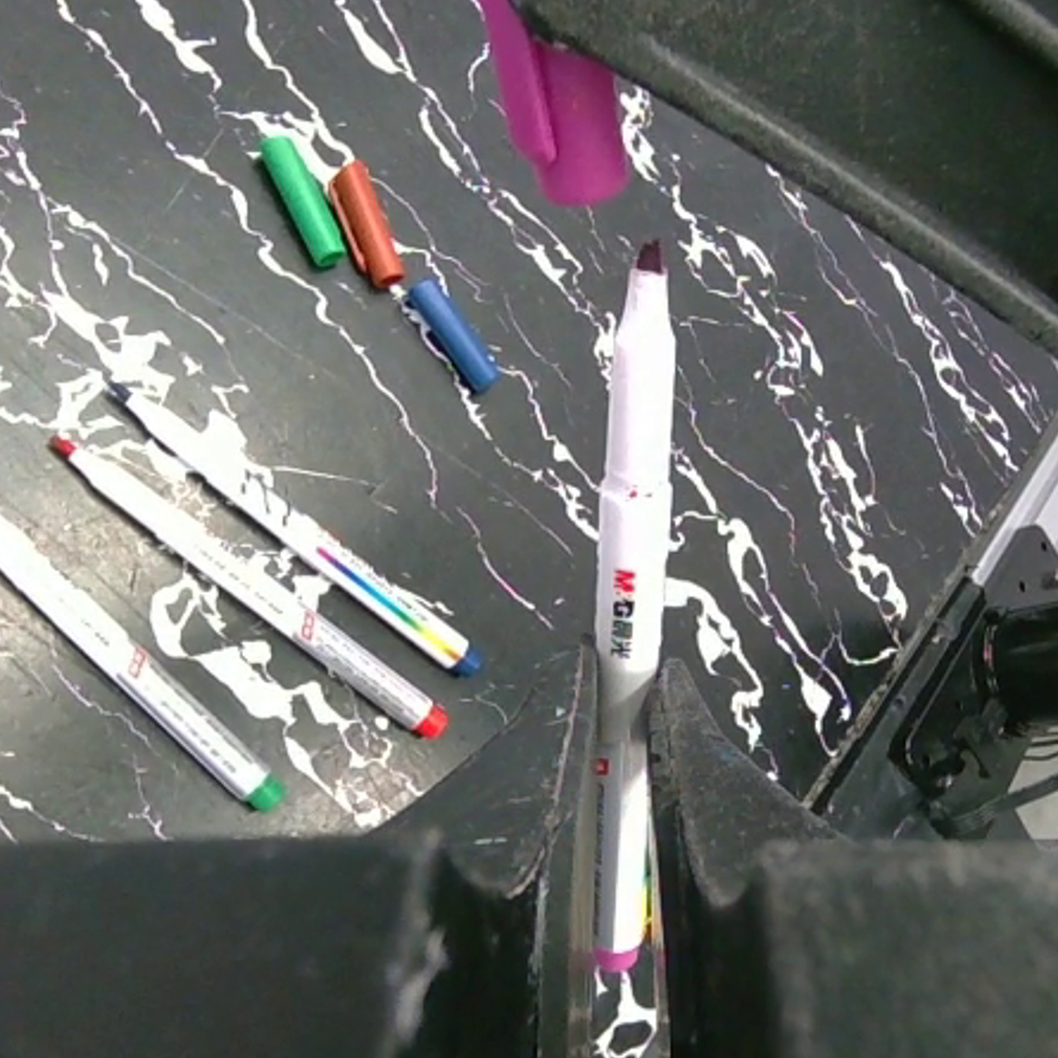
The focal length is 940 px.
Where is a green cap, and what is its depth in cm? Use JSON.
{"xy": [300, 191], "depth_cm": 30.2}
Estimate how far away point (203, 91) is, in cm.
29.9
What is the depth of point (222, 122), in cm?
30.1
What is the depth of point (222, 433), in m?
0.278
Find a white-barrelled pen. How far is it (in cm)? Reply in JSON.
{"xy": [638, 452], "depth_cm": 12.0}
